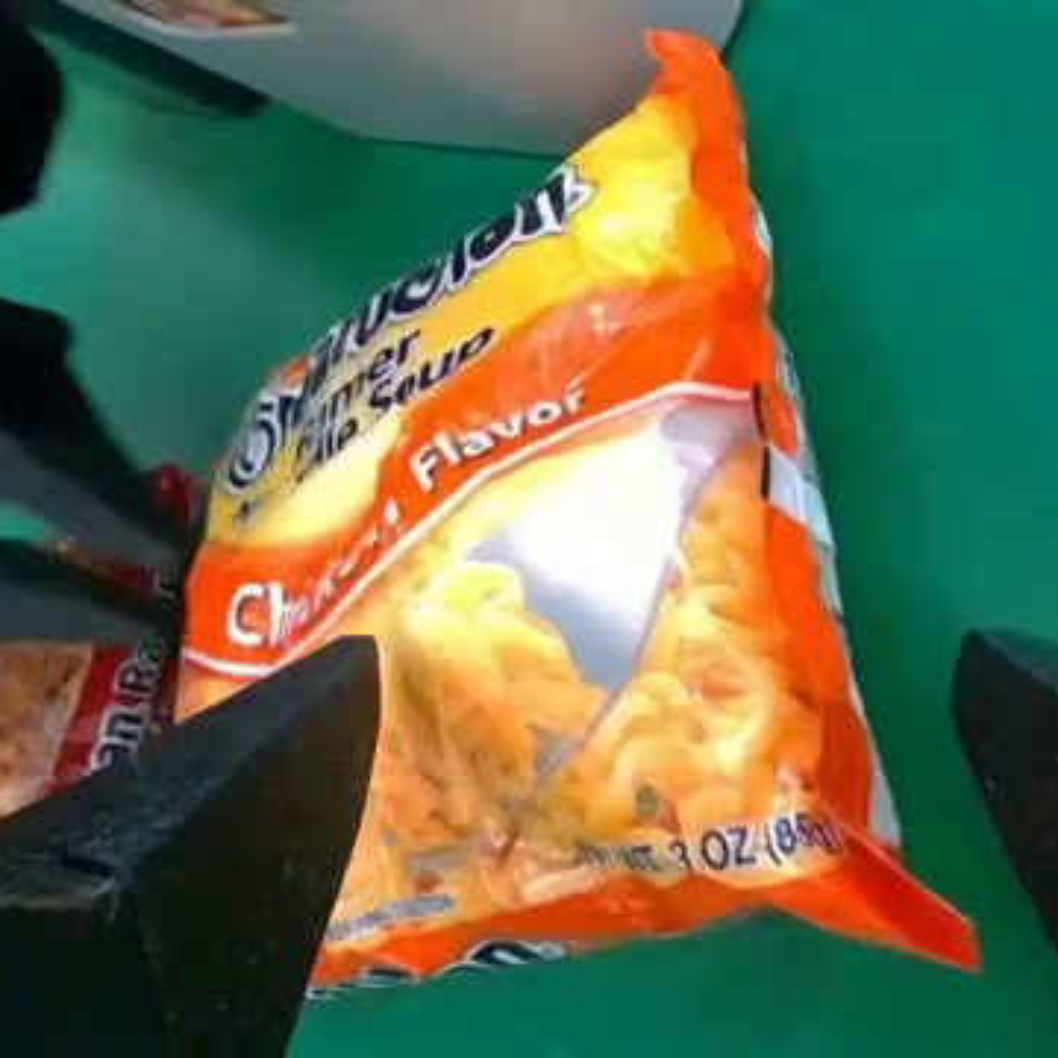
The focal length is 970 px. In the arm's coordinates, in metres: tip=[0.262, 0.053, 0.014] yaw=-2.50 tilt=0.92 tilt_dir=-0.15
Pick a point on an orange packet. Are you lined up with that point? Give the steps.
Orange packet: at (553, 559)
Spot straight below the gripper: (695, 689)
Error right in the picture ≈ -0.008 m
Error up in the picture ≈ 0.013 m
Picture right, in the arm's axes = (cos(yaw), sin(yaw)) = (cos(-2.50), sin(-2.50)) = (-0.801, -0.598)
Picture up, in the arm's axes = (-sin(yaw), cos(yaw)) = (0.598, -0.801)
Move = error right · picture right + error up · picture up = -0.008 · (-0.801, -0.598) + 0.013 · (0.598, -0.801) = (0.014, -0.006) m
Goal = tip + move = (0.262, 0.053) + (0.014, -0.006) = (0.276, 0.047) m
Length of the move = √(0.014² + (-0.006)²) = 0.015 m
Lined up (within 0.02 m)? 0.015 < 0.02, so yes
